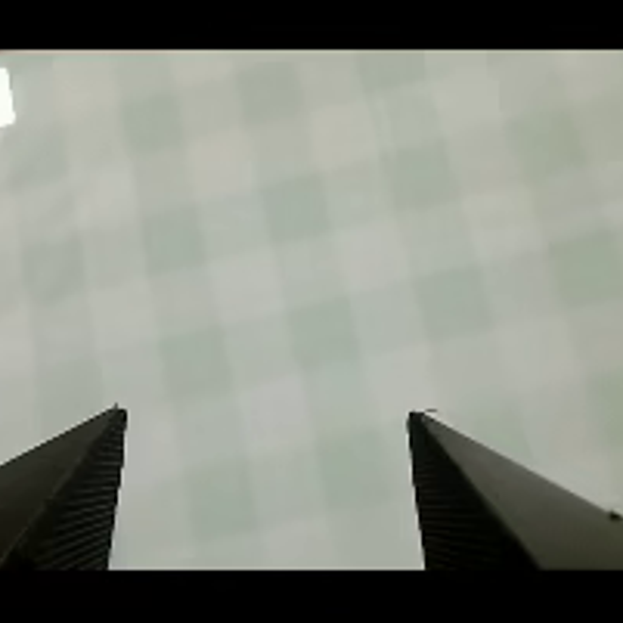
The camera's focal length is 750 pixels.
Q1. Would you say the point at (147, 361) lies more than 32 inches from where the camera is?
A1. No

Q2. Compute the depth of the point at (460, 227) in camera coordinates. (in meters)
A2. Around 0.447 meters

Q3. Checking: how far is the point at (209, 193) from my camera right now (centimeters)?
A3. Around 46.2 centimeters

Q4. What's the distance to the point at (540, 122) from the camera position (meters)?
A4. Around 0.458 meters

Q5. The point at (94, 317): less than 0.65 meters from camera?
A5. Yes

